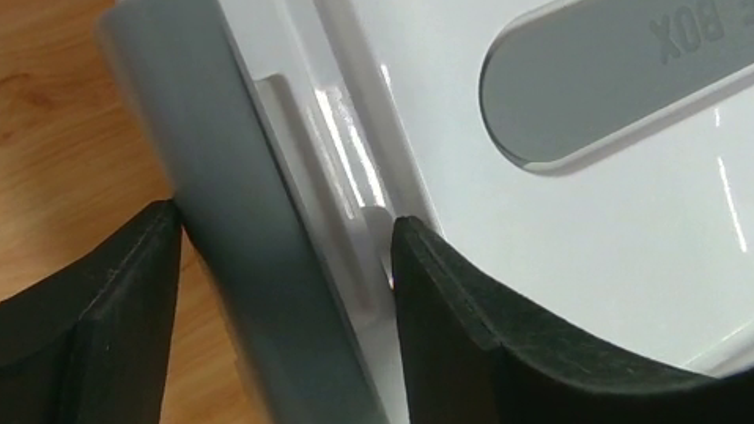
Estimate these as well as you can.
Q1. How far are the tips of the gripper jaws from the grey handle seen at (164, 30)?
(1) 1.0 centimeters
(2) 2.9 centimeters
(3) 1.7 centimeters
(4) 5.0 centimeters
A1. 4

